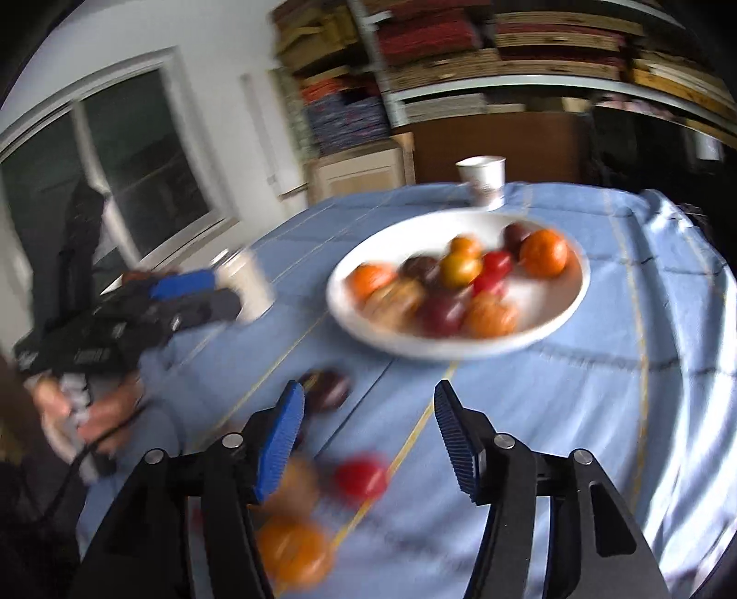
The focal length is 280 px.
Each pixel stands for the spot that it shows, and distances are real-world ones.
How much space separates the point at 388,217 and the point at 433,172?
2.979ft

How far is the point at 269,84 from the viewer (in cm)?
117.4

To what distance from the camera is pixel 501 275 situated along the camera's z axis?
0.823 feet

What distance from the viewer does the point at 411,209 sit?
20.47 inches

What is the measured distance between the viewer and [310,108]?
1.395m

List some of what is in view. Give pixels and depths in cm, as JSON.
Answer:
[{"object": "bowl", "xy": [350, 295], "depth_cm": 27.4}, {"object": "orange", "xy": [295, 549], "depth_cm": 10.2}, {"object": "can", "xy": [247, 286], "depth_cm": 32.3}, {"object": "red tomato", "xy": [362, 477], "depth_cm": 13.6}]

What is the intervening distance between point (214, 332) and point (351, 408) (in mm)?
263

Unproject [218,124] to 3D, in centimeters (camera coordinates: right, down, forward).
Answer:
(-79.4, -98.7, 107.2)

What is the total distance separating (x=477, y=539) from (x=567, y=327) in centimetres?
18.0

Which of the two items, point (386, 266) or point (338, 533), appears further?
point (386, 266)

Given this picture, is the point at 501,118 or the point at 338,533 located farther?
the point at 501,118

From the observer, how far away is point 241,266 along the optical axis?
12.30 inches

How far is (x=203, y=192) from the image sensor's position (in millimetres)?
1203

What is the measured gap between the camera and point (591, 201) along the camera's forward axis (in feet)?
1.184

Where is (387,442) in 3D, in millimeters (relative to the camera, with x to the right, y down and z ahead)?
(11, 85, 176)

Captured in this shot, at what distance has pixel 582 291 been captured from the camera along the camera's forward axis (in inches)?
7.01

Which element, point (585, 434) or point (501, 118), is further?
point (501, 118)

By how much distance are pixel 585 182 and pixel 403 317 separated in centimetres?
119.2
